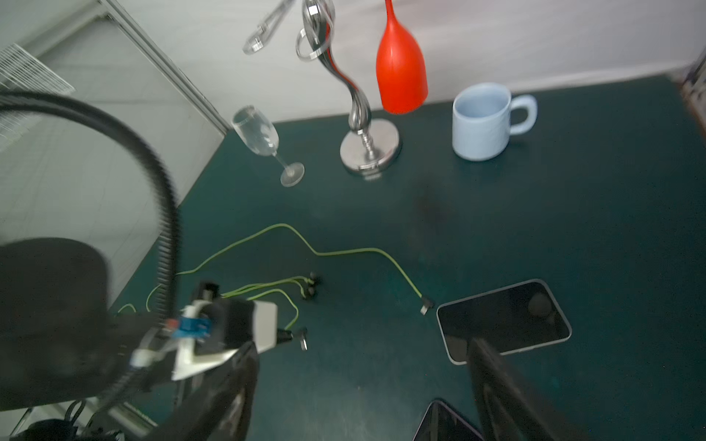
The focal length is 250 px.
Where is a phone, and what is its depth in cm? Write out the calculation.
Location: (516, 316)
Endpoints: (443, 338), (559, 307)
Apparent size = √((559 − 443)² + (338 − 307)²) = 120 px
Actual size ≈ 14.7 cm
Depth = focal length × actual size ÷ apparent size = 250 × 14.7 ÷ 120 = 30.6 cm
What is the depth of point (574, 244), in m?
0.337
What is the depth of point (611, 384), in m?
0.262
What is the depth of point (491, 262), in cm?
36.2
